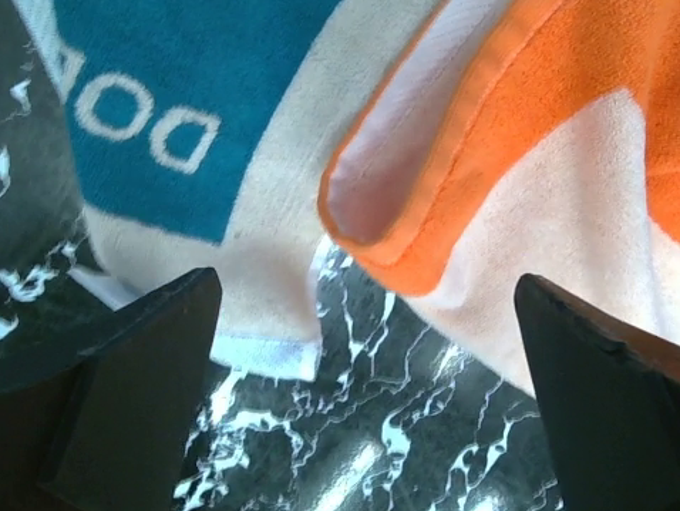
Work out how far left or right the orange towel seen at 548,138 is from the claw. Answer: right: 7.3 cm
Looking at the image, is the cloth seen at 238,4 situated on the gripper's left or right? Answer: left
